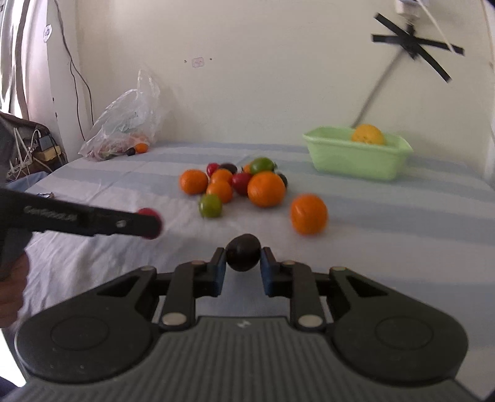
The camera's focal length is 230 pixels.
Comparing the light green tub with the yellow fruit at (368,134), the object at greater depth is the yellow fruit.
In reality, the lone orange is 3.5 cm wide.
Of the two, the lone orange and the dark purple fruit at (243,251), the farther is the lone orange.
